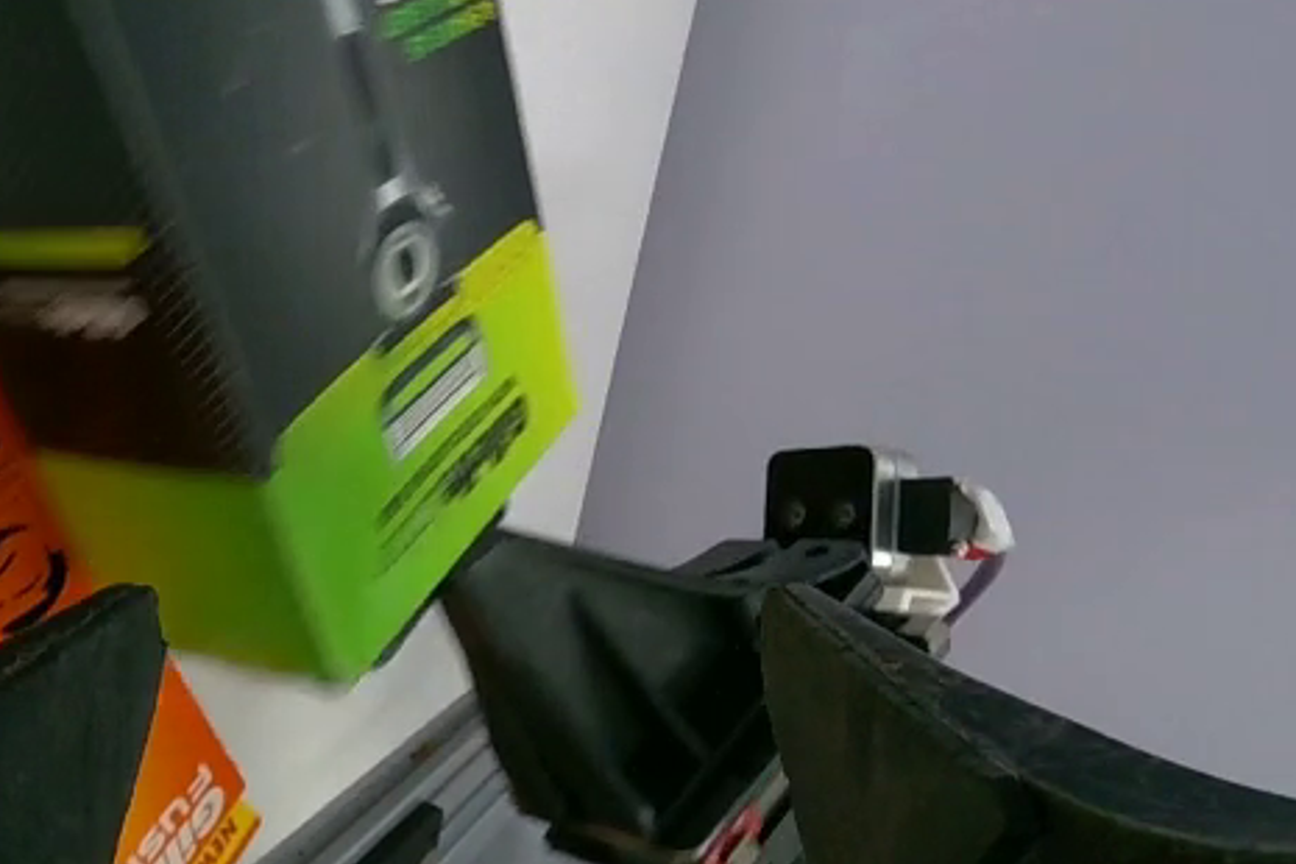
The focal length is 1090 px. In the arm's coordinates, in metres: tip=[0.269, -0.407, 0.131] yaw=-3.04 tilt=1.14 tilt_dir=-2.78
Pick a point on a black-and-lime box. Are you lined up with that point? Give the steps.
Black-and-lime box: at (168, 54)
Where the gripper would land if lowered vertically: (241, 533)
Gap right in the picture ≈ 0.013 m (as if seen from straight overhead; perspective puts the point's pixel left of the landing spot)
Gap up in the picture ≈ 0.065 m
Picture right, in the arm's axes = (cos(yaw), sin(yaw)) = (cos(-3.04), sin(-3.04)) = (-0.995, -0.101)
Picture up, in the arm's axes = (-sin(yaw), cos(yaw)) = (0.101, -0.995)
Move = gap right * picture right + gap up * picture up = 0.013 * (-0.995, -0.101) + 0.065 * (0.101, -0.995) = (-0.006, -0.066) m
Target = tip + move = (0.269, -0.407) + (-0.006, -0.066) = (0.263, -0.473) m
Distance to move = sqrt((-0.006)^2 + (-0.066)^2) = 0.066 m
Lined up (within 0.02 m)? 0.066 >= 0.02, so no
